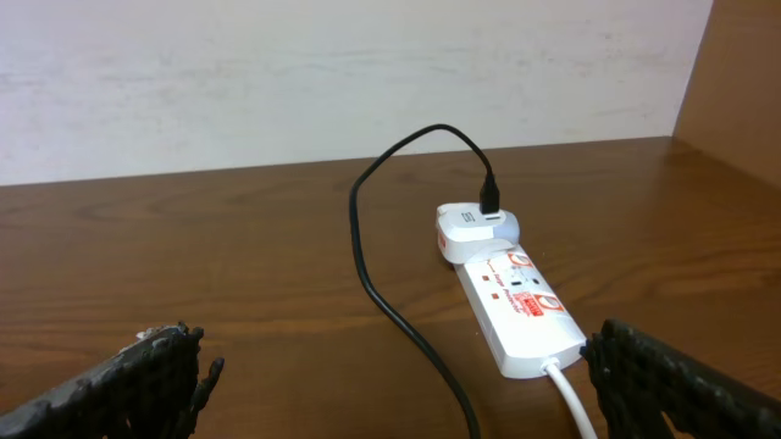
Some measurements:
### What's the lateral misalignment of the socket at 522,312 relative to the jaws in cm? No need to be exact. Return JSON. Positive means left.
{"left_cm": -10}

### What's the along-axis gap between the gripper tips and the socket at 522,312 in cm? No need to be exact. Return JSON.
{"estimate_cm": 17}

